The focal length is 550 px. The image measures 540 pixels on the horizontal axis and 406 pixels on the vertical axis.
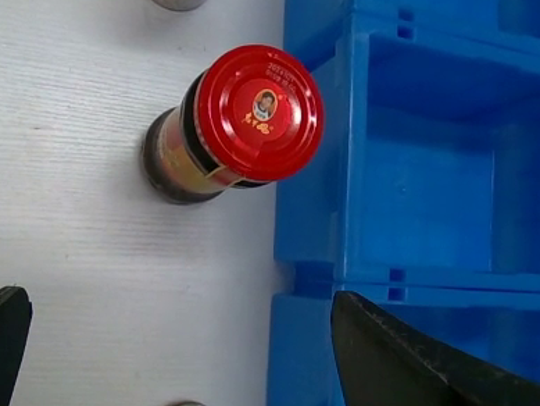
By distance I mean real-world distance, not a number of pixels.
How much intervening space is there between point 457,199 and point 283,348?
0.686 ft

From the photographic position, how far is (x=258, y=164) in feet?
0.85

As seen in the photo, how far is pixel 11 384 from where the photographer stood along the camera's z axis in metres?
0.13

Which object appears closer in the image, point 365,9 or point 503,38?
point 365,9

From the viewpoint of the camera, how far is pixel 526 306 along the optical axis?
0.36m

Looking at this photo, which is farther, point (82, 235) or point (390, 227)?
point (390, 227)

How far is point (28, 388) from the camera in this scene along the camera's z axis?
1.066 feet

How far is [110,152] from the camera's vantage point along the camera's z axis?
14.27 inches

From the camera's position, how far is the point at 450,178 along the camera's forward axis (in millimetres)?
483

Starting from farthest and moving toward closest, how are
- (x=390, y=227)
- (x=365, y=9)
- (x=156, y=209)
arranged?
(x=390, y=227) > (x=156, y=209) > (x=365, y=9)

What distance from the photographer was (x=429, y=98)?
0.43 m

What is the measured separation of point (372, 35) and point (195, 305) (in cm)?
20.7

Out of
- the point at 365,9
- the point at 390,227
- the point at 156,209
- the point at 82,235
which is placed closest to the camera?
the point at 365,9

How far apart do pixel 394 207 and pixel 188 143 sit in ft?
0.77

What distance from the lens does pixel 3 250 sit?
327 mm

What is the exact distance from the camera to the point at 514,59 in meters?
0.37

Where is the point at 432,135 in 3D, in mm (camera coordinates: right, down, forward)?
(133, -55, 479)

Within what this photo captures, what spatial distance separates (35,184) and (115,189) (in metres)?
0.05

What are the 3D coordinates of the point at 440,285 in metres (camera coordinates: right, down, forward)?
(0.098, 0.049, 0.330)

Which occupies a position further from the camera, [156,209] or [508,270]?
[508,270]

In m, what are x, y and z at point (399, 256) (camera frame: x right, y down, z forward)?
(0.103, 0.044, 0.454)

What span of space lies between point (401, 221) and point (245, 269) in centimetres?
14.2

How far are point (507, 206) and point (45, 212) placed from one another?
375 mm
